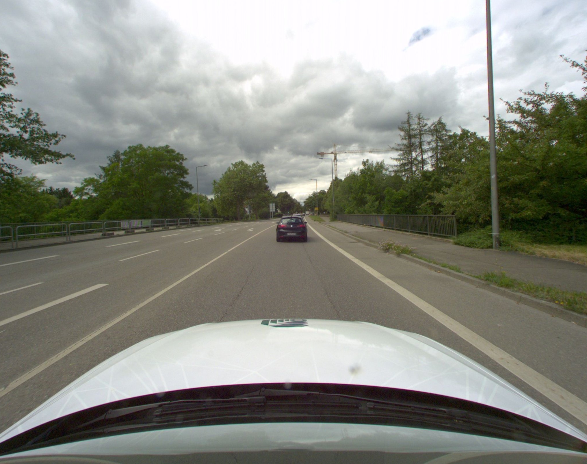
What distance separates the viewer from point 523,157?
10087 mm

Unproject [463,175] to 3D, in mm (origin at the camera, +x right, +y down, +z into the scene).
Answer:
(8483, -2824, 14316)

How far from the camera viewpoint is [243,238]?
1772cm

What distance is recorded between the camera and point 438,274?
6995mm

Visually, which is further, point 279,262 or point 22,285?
point 279,262

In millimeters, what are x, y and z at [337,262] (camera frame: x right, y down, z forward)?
(1334, 900, 8761)

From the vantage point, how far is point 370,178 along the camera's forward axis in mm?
38788

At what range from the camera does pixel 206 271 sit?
7.51m

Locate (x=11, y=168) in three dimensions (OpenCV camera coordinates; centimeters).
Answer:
(-2167, -483, 2016)

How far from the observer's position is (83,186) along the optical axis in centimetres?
3396

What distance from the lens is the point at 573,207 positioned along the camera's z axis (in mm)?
11904

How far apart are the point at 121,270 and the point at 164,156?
32001 millimetres

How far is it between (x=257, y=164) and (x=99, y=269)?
203ft

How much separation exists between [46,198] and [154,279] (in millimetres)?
46116

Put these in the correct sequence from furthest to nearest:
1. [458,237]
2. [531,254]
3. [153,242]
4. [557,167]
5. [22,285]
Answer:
[153,242] → [458,237] → [557,167] → [531,254] → [22,285]

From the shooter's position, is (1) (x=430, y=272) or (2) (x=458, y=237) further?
(2) (x=458, y=237)

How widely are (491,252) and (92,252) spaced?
48.2 feet

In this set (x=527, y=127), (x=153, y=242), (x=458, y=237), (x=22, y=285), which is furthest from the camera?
(x=153, y=242)

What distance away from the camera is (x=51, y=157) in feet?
67.9

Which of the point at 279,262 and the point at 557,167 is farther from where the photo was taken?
the point at 557,167

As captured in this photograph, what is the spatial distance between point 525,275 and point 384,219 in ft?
46.8

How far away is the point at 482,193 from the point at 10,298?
14.7 m

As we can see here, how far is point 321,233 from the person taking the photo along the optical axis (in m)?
21.8
